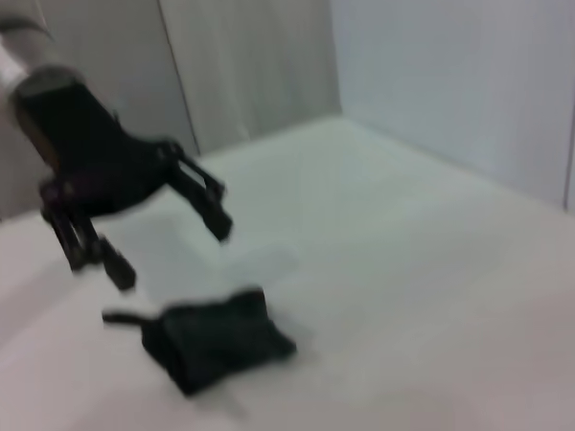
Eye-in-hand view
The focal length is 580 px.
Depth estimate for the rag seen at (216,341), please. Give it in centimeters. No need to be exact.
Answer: about 42 cm
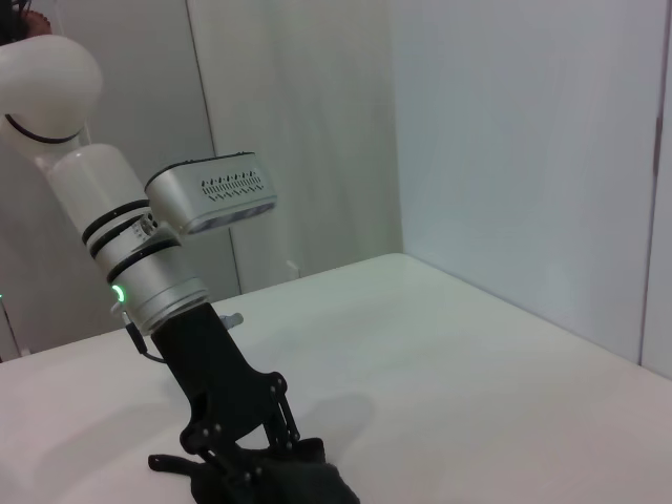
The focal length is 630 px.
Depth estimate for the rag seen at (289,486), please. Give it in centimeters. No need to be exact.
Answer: about 42 cm
